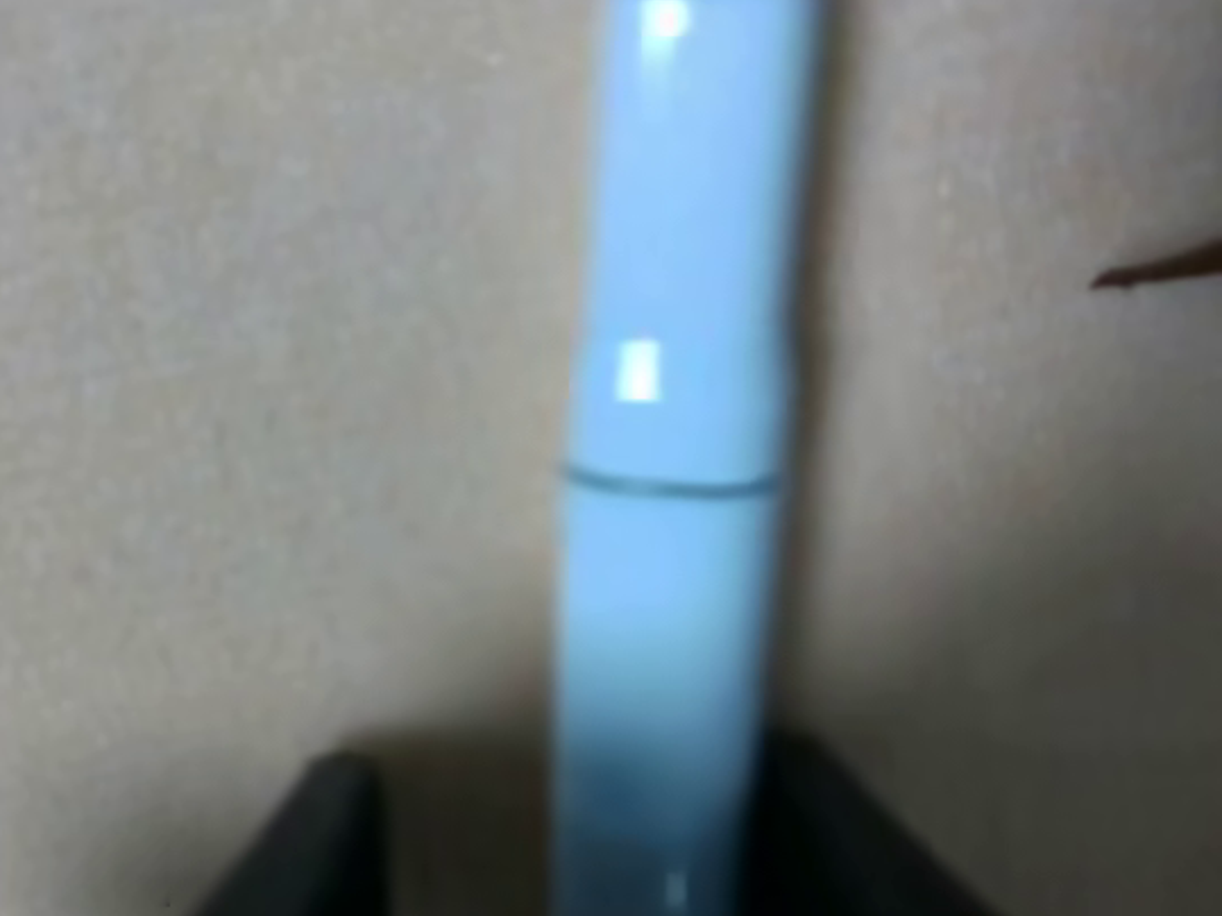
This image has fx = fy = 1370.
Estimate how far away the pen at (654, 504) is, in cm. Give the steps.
Actual size ≈ 1.7 cm
Endpoints: (558, 496), (781, 516)
Apparent size = √((781 − 558)² + (516 − 496)²) = 224 px
Depth = focal length × actual size ÷ apparent size = 1370 × 1.7 ÷ 224 = 10.4 cm
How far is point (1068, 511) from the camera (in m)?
0.113
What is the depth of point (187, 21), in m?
0.102
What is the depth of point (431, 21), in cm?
10.1
